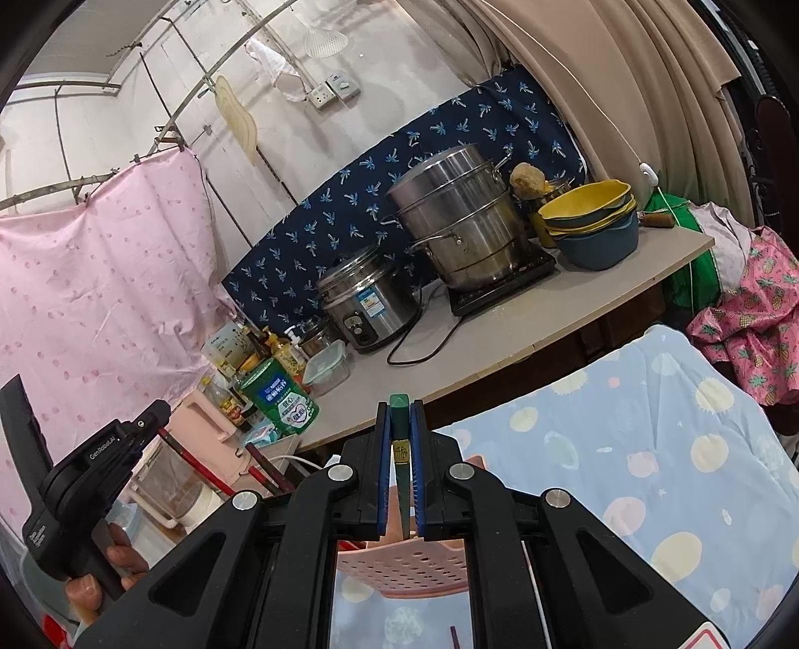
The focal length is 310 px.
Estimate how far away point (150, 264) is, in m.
0.828
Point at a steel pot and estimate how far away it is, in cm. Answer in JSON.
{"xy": [370, 307], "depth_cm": 83.9}
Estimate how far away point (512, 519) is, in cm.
5.6
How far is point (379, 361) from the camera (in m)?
0.833
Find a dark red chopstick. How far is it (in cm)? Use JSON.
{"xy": [168, 438], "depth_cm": 19.0}
